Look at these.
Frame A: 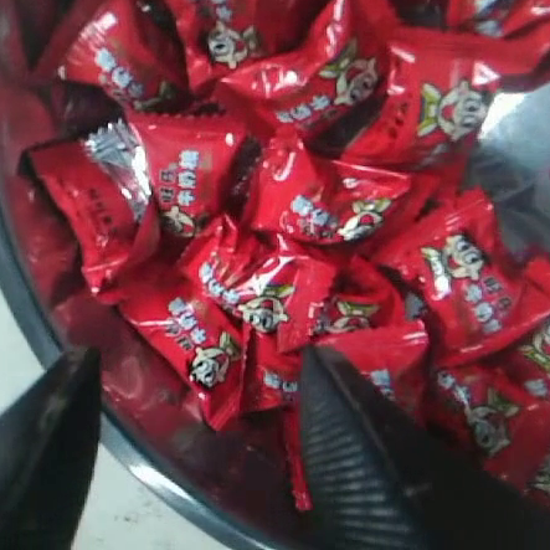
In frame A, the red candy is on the left.
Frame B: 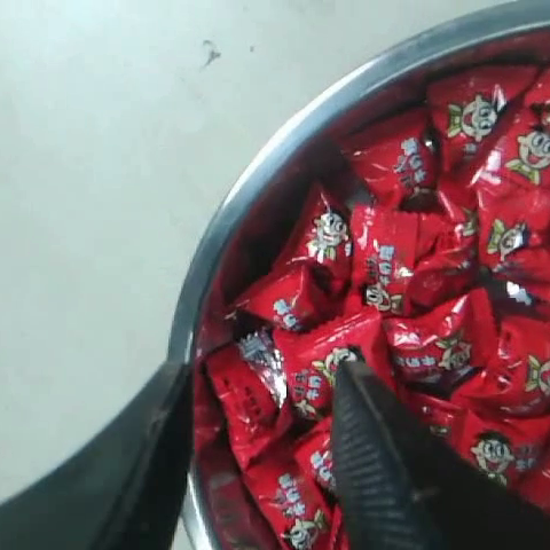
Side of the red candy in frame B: right.
